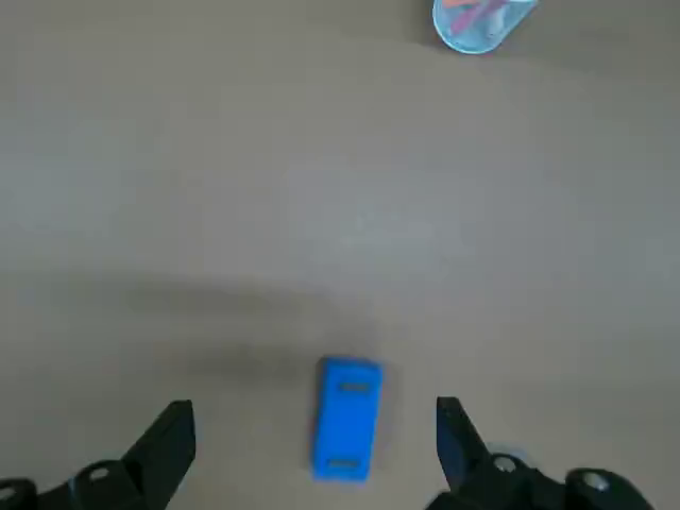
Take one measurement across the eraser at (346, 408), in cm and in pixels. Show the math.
Physical size ≈ 11.6 cm
Endpoints: (341, 481), (351, 357)
Size in the image = √((351 - 341)² + (481 - 357)²) = 124 px
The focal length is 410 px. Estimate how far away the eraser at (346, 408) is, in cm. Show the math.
Depth = focal length × physical size / size in the image = 410 × 11.6 / 124 = 38.4 cm
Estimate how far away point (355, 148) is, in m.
0.408
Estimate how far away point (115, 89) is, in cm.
39.4
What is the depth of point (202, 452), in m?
0.401
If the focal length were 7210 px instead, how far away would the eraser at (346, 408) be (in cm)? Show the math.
Depth = focal length × physical size / size in the image = 7210 × 11.6 / 124 = 674.5 cm
